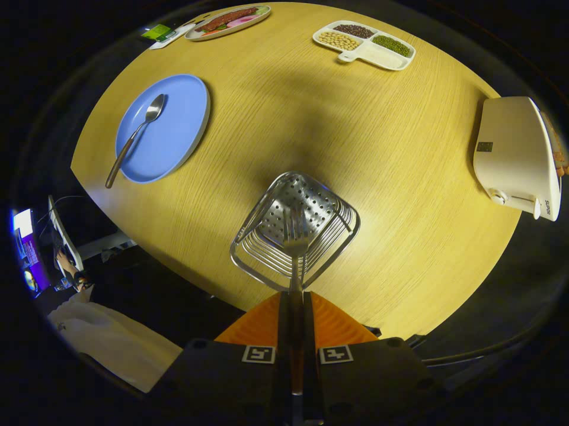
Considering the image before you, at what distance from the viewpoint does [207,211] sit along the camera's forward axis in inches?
10.13

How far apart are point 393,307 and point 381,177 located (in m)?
0.243

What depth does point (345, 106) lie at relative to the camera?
210 millimetres

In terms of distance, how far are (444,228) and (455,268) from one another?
103mm

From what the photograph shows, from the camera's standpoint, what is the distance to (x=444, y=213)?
216 mm

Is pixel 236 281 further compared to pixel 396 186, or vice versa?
pixel 236 281

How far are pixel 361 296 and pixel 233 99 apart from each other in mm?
382

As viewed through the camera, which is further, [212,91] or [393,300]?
[393,300]

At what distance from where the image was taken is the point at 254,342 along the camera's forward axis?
0.073m

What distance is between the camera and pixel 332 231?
23.4 centimetres

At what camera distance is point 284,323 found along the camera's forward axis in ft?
0.302

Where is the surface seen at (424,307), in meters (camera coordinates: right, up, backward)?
(0.252, -0.197, -0.245)

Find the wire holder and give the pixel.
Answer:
[316, 212]

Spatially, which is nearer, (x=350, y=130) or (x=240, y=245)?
(x=350, y=130)

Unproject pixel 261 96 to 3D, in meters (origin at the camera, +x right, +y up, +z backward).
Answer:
(-0.035, 0.184, -0.220)

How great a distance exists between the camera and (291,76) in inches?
8.22

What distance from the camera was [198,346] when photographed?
5.9 centimetres

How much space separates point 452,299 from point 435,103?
0.415 meters
